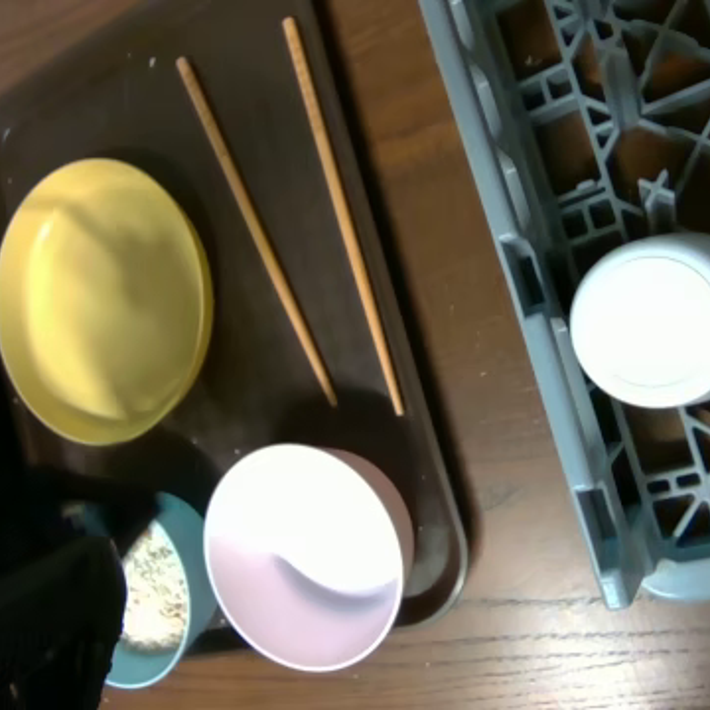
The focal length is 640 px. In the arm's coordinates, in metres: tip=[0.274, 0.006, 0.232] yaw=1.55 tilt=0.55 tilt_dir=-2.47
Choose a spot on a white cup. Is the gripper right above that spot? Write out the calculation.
White cup: at (671, 326)
Spot straight below the gripper: (572, 444)
Error right in the picture ≈ 0.033 m
Error up in the picture ≈ 0.042 m
Picture right, in the arm's axes = (cos(yaw), sin(yaw)) = (cos(1.55), sin(1.55)) = (0.021, 1.000)
Picture up, in the arm's axes = (-sin(yaw), cos(yaw)) = (-1.000, 0.021)
Move = error right × picture right + error up × picture up = 0.033 × (0.021, 1.000) + 0.042 × (-1.000, 0.021) = (-0.041, 0.034) m
New position = tip + move = (0.274, 0.006) + (-0.041, 0.034) = (0.233, 0.040) m
Length of the move = √((-0.041)² + 0.034²) = 0.053 m
Lined up (within 0.02 m)? 0.053 ≥ 0.02, so no
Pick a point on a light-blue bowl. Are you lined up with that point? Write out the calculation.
Light-blue bowl: at (141, 669)
Spot straight below the gripper: (572, 444)
Error right in the picture ≈ -0.269 m
Error up in the picture ≈ -0.168 m
Picture right, in the arm's axes = (cos(yaw), sin(yaw)) = (cos(1.55), sin(1.55)) = (0.021, 1.000)
Picture up, in the arm's axes = (-sin(yaw), cos(yaw)) = (-1.000, 0.021)
Move = error right × picture right + error up × picture up = -0.269 × (0.021, 1.000) + (-0.168) × (-1.000, 0.021) = (0.162, -0.273) m
New position = tip + move = (0.274, 0.006) + (0.162, -0.273) = (0.436, -0.267) m
Length of the move = √(0.162² + (-0.273)²) = 0.317 m
Lined up (within 0.02 m)? 0.317 ≥ 0.02, so no
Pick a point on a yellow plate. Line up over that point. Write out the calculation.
Yellow plate: at (101, 279)
Spot straight below the gripper: (572, 444)
Error right in the picture ≈ -0.328 m
Error up in the picture ≈ 0.076 m
Picture right, in the arm's axes = (cos(yaw), sin(yaw)) = (cos(1.55), sin(1.55)) = (0.021, 1.000)
Picture up, in the arm's axes = (-sin(yaw), cos(yaw)) = (-1.000, 0.021)
Move = error right × picture right + error up × picture up = -0.328 × (0.021, 1.000) + 0.076 × (-1.000, 0.021) = (-0.083, -0.326) m
New position = tip + move = (0.274, 0.006) + (-0.083, -0.326) = (0.191, -0.320) m
Length of the move = √((-0.083)² + (-0.326)²) = 0.336 m
Lined up before moving (within 0.02 m)? 0.336 ≥ 0.02, so no
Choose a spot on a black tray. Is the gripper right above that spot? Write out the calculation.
Black tray: at (101, 105)
Spot straight below the gripper: (572, 444)
Error right in the picture ≈ -0.327 m
Error up in the picture ≈ 0.193 m
Picture right, in the arm's axes = (cos(yaw), sin(yaw)) = (cos(1.55), sin(1.55)) = (0.021, 1.000)
Picture up, in the arm's axes = (-sin(yaw), cos(yaw)) = (-1.000, 0.021)
Move = error right × picture right + error up × picture up = -0.327 × (0.021, 1.000) + 0.193 × (-1.000, 0.021) = (-0.200, -0.323) m
New position = tip + move = (0.274, 0.006) + (-0.200, -0.323) = (0.074, -0.317) m
Length of the move = √((-0.200)² + (-0.323)²) = 0.380 m
Lined up (within 0.02 m)? 0.380 ≥ 0.02, so no
